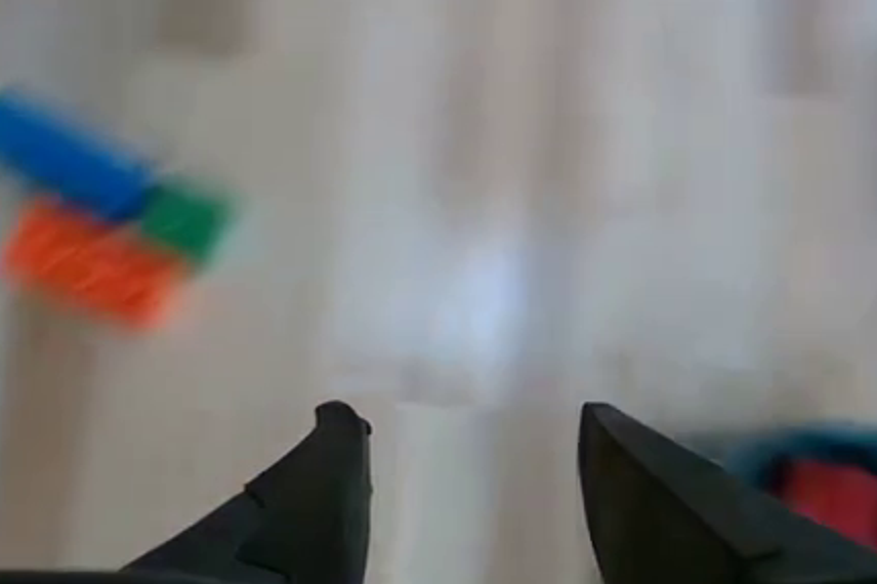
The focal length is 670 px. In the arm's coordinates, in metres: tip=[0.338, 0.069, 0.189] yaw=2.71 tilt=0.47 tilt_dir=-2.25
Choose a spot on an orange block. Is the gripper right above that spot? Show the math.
Orange block: pixel (74, 257)
Spot straight below the gripper: (378, 407)
Offset right in the image: about -0.122 m
Offset up in the image: about 0.060 m
Image right, in the arm's axes = (cos(yaw), sin(yaw)) = (cos(2.71), sin(2.71)) = (-0.908, 0.418)
Image up, in the arm's axes = (-sin(yaw), cos(yaw)) = (-0.418, -0.908)
Move = offset right * image right + offset up * image up = -0.122 * (-0.908, 0.418) + 0.060 * (-0.418, -0.908) = (0.086, -0.105) m
Goal = tip + move = (0.338, 0.069) + (0.086, -0.105) = (0.424, -0.036) m
Length of the move = sqrt(0.086^2 + (-0.105)^2) = 0.136 m
Lined up (within 0.02 m)? 0.136 >= 0.02, so no
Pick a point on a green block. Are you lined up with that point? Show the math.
Green block: pixel (187, 207)
Spot straight below the gripper: (378, 407)
Offset right in the image: about -0.079 m
Offset up in the image: about 0.081 m
Image right, in the arm's axes = (cos(yaw), sin(yaw)) = (cos(2.71), sin(2.71)) = (-0.908, 0.418)
Image up, in the arm's axes = (-sin(yaw), cos(yaw)) = (-0.418, -0.908)
Move = offset right * image right + offset up * image up = -0.079 * (-0.908, 0.418) + 0.081 * (-0.418, -0.908) = (0.038, -0.107) m
Goal = tip + move = (0.338, 0.069) + (0.038, -0.107) = (0.376, -0.038) m
Length of the move = sqrt(0.038^2 + (-0.107)^2) = 0.114 m
Lined up (within 0.02 m)? 0.114 >= 0.02, so no
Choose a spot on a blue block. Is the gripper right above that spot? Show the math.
Blue block: pixel (78, 164)
Spot straight below the gripper: (378, 407)
Offset right in the image: about -0.118 m
Offset up in the image: about 0.094 m
Image right, in the arm's axes = (cos(yaw), sin(yaw)) = (cos(2.71), sin(2.71)) = (-0.908, 0.418)
Image up, in the arm's axes = (-sin(yaw), cos(yaw)) = (-0.418, -0.908)
Move = offset right * image right + offset up * image up = -0.118 * (-0.908, 0.418) + 0.094 * (-0.418, -0.908) = (0.068, -0.135) m
Goal = tip + move = (0.338, 0.069) + (0.068, -0.135) = (0.406, -0.066) m
Length of the move = sqrt(0.068^2 + (-0.135)^2) = 0.151 m
Lined up (within 0.02 m)? 0.151 >= 0.02, so no
